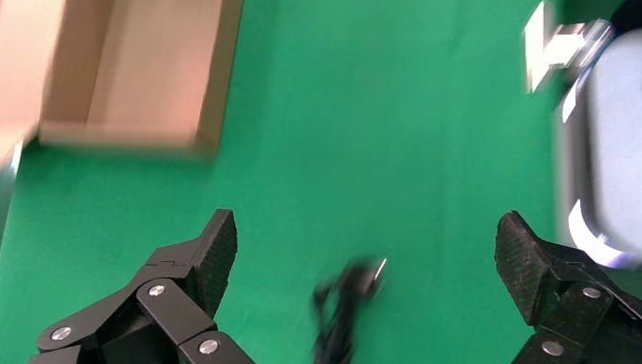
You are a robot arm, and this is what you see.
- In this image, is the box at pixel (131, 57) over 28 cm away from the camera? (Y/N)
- Y.
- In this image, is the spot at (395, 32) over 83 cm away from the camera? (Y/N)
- N.
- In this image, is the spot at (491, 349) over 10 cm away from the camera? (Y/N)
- Y.
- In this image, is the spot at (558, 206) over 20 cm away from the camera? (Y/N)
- Y.
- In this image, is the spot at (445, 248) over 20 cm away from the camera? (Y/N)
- Y.
